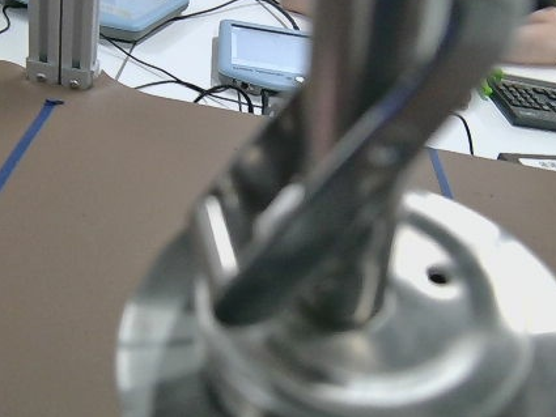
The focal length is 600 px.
Out of point (52, 15) and point (165, 79), the one further from the camera is point (165, 79).
Out of point (228, 30) and point (423, 361), the one further from the camera is point (228, 30).
Out of point (335, 122) and point (446, 140), the one further from the camera is point (446, 140).
The camera is separated from point (92, 290) by 40.7cm.
